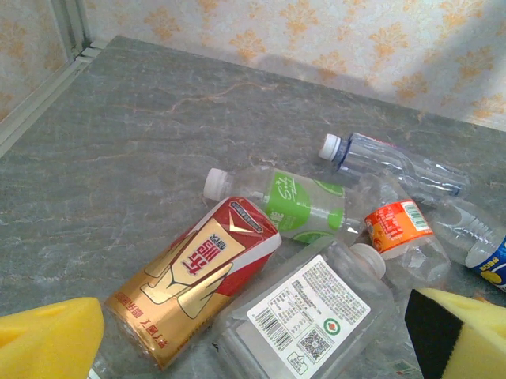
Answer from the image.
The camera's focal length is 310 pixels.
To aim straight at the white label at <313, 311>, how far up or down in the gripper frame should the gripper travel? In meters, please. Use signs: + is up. -0.117
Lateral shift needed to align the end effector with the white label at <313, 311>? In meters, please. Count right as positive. 0.047
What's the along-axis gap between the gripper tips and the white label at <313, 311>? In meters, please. 0.106
